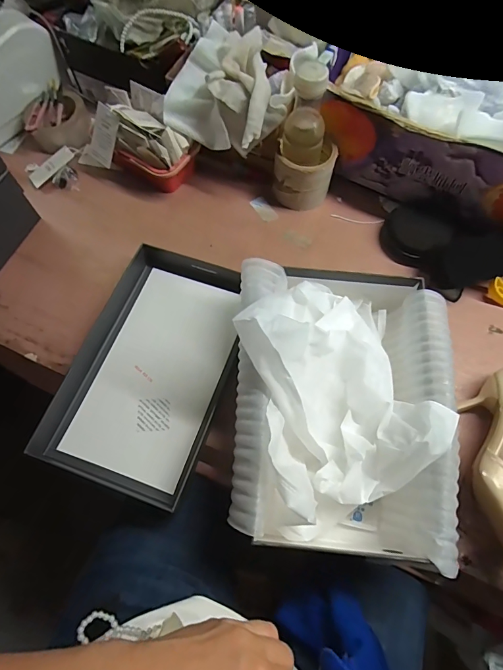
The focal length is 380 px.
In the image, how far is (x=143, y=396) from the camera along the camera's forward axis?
19.36 inches

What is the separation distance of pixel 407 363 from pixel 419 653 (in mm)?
313

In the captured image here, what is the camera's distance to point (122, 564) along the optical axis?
0.42m

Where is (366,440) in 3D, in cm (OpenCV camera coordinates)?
(12.0, 11.0, 40.1)

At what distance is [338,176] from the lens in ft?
2.04

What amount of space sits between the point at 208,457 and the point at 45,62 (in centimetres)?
69.7

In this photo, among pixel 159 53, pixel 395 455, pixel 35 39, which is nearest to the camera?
pixel 395 455

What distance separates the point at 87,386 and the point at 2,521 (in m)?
0.86

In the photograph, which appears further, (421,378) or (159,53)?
(159,53)

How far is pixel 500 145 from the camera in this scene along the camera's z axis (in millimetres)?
448

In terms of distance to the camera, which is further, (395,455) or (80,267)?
(80,267)

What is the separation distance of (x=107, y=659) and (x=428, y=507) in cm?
29.1

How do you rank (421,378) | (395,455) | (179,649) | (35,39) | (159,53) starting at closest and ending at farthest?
(179,649)
(395,455)
(421,378)
(159,53)
(35,39)

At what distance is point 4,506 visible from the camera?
1055 millimetres

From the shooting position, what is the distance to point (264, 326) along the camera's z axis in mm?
357

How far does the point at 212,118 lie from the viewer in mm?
540

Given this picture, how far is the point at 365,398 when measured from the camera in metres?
0.41

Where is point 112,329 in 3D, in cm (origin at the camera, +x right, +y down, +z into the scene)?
(-18.9, -0.8, 52.3)

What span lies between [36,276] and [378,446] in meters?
0.52

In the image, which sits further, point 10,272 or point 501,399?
point 10,272

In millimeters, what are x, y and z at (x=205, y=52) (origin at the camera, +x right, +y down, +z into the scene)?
(-65, -397, 540)

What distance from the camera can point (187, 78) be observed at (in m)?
0.55

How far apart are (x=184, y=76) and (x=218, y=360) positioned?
1.346 feet
